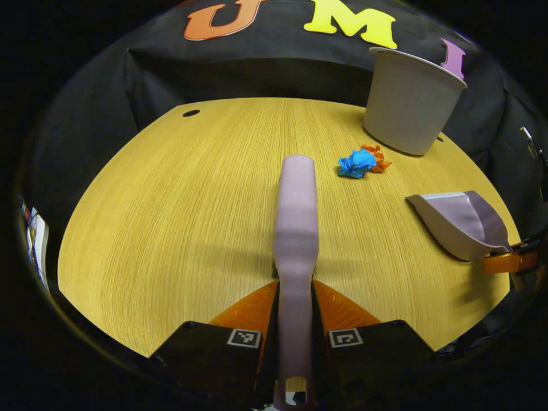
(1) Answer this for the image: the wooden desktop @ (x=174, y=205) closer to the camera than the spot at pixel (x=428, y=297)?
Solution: no
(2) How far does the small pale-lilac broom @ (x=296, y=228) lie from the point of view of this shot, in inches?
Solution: 5.4
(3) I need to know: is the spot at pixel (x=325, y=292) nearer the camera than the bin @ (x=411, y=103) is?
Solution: yes
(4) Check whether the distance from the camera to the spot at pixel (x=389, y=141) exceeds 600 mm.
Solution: no
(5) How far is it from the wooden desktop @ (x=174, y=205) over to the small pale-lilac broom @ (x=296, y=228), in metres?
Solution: 0.169
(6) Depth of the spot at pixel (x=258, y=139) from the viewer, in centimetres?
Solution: 30.7
